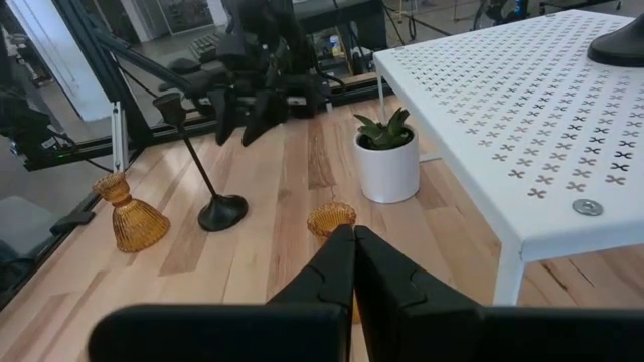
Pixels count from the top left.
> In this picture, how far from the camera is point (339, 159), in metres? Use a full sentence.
From the lens, point (339, 159) is about 0.504m away.
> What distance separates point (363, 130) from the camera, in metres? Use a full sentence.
Point (363, 130) sits 0.374m from the camera.
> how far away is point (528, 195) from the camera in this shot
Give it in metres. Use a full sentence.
The distance between the lens and point (528, 195) is 0.140m.
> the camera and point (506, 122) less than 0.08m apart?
No
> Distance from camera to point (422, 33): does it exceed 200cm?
Yes
